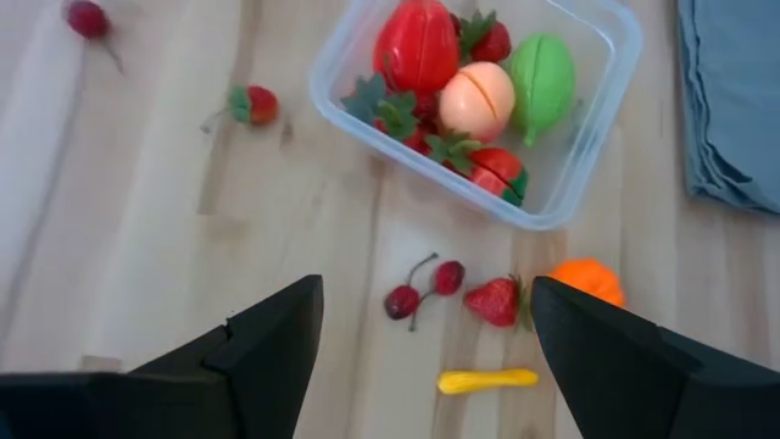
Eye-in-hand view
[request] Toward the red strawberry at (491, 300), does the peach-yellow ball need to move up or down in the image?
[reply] down
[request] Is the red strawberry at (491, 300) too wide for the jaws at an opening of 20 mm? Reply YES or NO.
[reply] YES
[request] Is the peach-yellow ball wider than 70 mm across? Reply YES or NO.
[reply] NO
